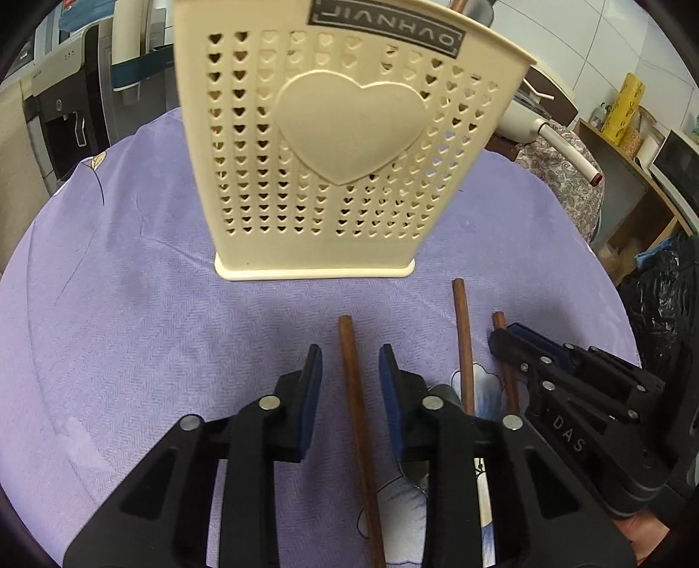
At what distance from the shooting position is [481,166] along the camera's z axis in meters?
0.32

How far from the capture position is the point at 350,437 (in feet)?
0.38

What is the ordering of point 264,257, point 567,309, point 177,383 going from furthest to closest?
point 567,309 > point 264,257 > point 177,383

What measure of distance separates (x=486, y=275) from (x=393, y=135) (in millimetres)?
147

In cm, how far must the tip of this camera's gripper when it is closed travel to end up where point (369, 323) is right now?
2.8

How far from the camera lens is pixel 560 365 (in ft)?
0.36

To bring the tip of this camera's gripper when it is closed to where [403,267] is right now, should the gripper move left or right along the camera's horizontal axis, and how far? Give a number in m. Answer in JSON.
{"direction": "right", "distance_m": 0.036}

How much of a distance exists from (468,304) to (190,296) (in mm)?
181

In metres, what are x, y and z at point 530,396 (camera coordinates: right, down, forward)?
(0.087, 0.055, 0.098)

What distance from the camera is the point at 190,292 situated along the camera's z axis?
0.14 m

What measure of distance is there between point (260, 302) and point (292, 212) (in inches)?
2.19

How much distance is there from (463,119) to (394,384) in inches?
4.23

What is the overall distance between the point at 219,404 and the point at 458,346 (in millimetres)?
140

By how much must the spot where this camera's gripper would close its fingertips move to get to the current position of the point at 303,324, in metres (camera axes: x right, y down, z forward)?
(-0.025, -0.012, 0.014)

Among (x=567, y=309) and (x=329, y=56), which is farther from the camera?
(x=567, y=309)

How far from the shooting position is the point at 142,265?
14.2 cm

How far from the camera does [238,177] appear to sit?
0.328 feet

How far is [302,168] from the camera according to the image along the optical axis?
0.338ft

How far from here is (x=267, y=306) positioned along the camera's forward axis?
14.7 centimetres

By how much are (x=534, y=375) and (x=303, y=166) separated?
148 mm

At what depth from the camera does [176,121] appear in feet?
0.84

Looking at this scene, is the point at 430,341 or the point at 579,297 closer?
the point at 430,341

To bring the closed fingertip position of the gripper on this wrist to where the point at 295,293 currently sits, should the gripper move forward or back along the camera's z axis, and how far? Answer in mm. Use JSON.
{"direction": "forward", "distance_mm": 25}

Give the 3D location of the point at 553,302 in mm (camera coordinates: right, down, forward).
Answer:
(183, 17, 190)

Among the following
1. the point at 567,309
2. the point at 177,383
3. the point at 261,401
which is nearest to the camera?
the point at 261,401

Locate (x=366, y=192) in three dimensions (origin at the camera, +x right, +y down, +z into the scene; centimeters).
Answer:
(0.8, -4.2, 11.9)

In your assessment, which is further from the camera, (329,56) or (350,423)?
(350,423)
